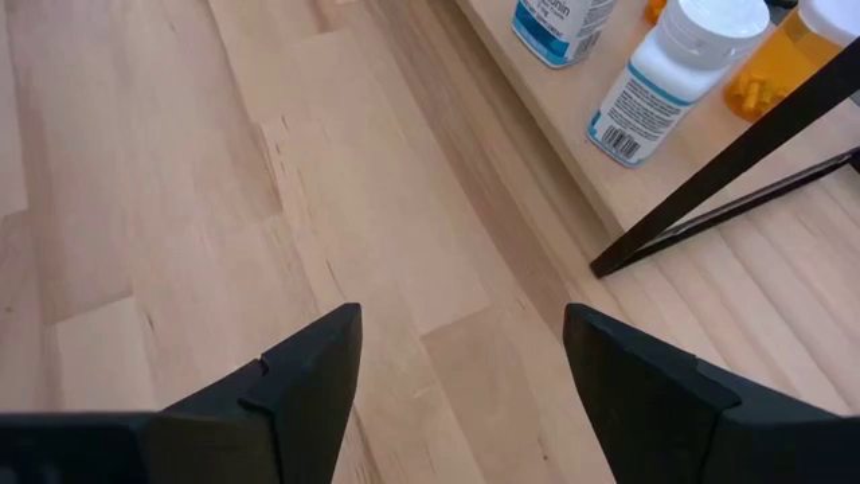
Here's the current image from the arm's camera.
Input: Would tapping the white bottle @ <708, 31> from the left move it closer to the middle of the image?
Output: no
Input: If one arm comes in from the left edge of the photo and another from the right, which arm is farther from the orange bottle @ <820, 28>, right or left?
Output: left
